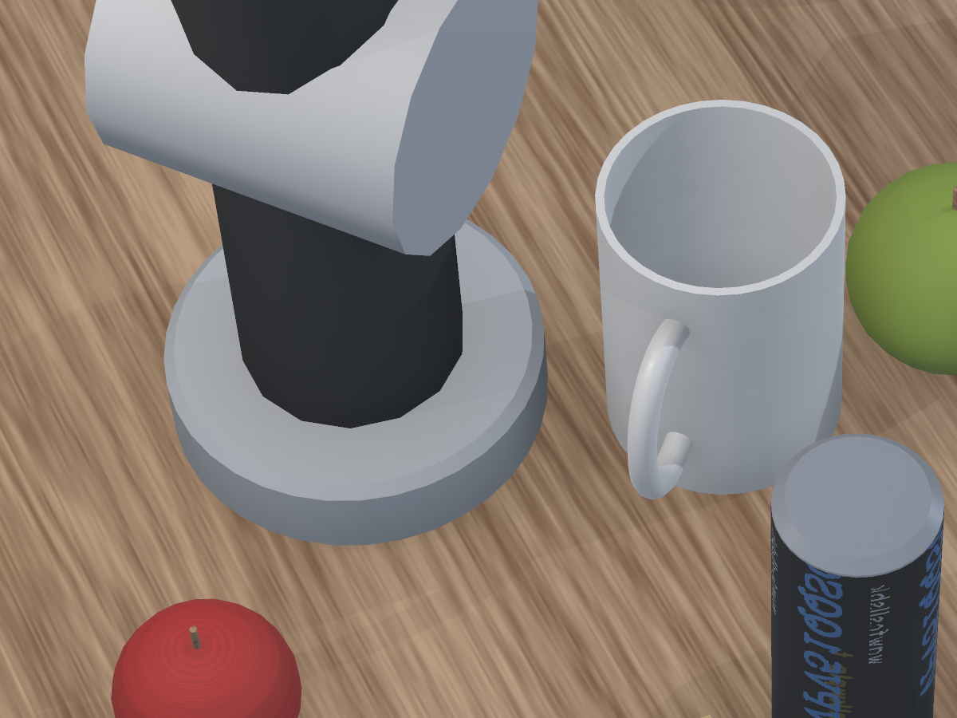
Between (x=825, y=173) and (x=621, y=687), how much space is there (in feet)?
0.61

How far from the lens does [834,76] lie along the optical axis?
5.113 ft

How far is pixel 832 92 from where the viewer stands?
61.18 inches

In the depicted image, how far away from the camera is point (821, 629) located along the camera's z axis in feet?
4.26

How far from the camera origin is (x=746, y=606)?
142.1cm

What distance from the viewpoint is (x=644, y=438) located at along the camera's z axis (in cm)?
137.2

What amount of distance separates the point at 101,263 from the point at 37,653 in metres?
0.17

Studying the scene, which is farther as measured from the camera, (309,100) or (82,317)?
(82,317)

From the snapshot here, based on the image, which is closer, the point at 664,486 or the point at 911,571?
the point at 911,571

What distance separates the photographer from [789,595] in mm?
1300

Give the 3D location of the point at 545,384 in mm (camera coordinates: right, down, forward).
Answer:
(24, 9, 1465)

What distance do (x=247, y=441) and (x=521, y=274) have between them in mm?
117

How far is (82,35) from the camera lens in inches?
62.68

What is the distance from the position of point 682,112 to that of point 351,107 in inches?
6.57

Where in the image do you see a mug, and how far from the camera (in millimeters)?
(727, 348), 1381 millimeters

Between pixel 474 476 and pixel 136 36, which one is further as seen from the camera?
pixel 474 476

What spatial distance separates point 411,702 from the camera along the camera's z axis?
1.41m

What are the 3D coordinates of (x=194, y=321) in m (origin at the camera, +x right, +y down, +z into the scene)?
(-0.099, -0.013, 1.463)
